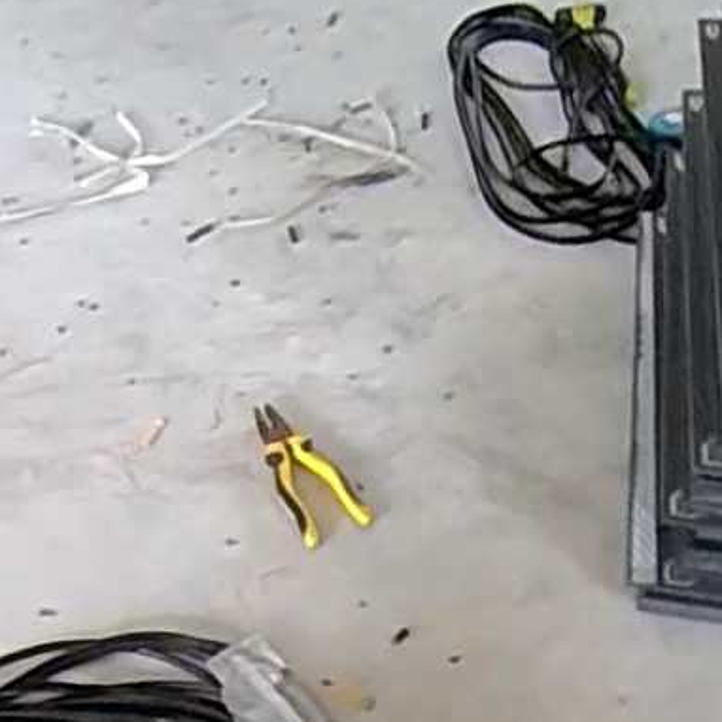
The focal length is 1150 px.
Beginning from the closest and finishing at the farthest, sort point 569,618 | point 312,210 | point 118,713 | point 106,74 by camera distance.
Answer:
point 118,713 → point 569,618 → point 312,210 → point 106,74

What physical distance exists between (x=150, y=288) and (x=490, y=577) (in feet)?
1.788

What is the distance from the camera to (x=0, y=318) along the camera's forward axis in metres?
1.296

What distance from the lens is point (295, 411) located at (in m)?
1.241

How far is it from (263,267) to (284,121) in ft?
1.006

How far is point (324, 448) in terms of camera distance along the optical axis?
47.34 inches

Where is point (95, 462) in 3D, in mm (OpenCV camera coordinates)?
(-278, 105, 1184)

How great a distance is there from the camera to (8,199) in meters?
1.441

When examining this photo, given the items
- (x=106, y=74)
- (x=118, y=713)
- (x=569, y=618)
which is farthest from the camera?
(x=106, y=74)

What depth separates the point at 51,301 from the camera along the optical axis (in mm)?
1320

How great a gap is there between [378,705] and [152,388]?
0.457m

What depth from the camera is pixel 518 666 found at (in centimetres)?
102.4

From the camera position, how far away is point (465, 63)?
5.588ft

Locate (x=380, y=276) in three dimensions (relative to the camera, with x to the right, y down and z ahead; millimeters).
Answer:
(23, -99, 1395)

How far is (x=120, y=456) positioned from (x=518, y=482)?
41.8cm

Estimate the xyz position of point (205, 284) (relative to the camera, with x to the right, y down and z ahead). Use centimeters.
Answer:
(-18.6, -9.0, 137.6)

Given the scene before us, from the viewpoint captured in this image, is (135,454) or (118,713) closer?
(118,713)

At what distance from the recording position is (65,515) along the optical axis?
3.709ft

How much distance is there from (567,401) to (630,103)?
0.549m

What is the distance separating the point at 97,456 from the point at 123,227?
37.1 cm

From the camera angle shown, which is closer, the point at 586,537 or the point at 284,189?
the point at 586,537

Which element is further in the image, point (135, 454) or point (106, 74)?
point (106, 74)

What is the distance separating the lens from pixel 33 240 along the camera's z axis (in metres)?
1.405
